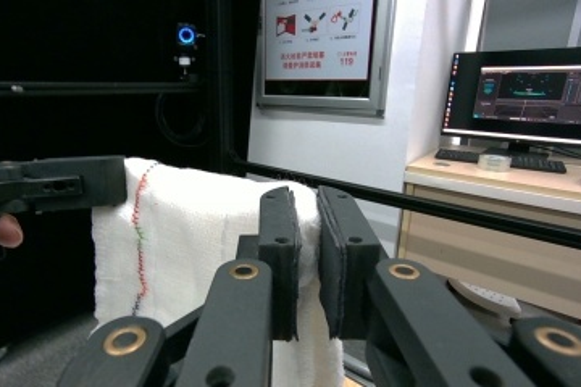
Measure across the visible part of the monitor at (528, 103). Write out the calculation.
Actual span ~ 37.1 cm
Edges: (527, 51), (530, 146)
Apparent span = sqrt((530 - 527)**2 + (146 - 51)**2) = 95 px
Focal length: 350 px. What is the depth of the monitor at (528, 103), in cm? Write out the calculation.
Depth = focal length * actual span / apparent span = 350 * 37.1 / 95 = 136.7 cm
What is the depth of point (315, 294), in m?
0.096
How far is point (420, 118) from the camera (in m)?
1.343
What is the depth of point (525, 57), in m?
1.353
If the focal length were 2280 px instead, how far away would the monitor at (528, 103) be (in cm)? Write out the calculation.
Depth = focal length * actual span / apparent span = 2280 * 37.1 / 95 = 890.4 cm
